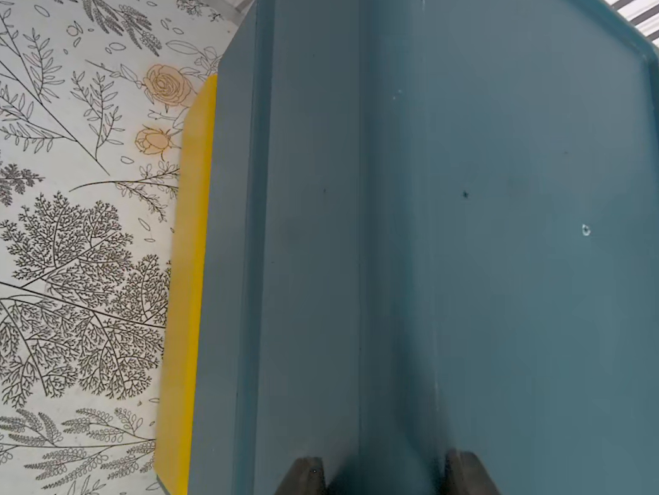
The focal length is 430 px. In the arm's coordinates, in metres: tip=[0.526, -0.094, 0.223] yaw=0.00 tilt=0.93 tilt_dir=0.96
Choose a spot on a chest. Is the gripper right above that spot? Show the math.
Chest: pixel (550, 243)
Spot straight below the gripper: (377, 470)
Gap right in the picture ≈ 0.073 m
Gap up in the picture ≈ 0.057 m
Picture right, in the arm's axes = (cos(yaw), sin(yaw)) = (cos(0.00), sin(0.00)) = (1.000, 0.000)
Picture up, in the arm's axes = (-sin(yaw), cos(yaw)) = (0.000, 1.000)
Move = gap right * picture right + gap up * picture up = 0.073 * (1.000, 0.000) + 0.057 * (0.000, 1.000) = (0.073, 0.057) m
New position = tip + move = (0.526, -0.094) + (0.073, 0.057) = (0.599, -0.037) m
Length of the move = sqrt(0.073^2 + 0.057^2) = 0.093 m
Lined up (within 0.02 m)? 0.093 >= 0.02, so no
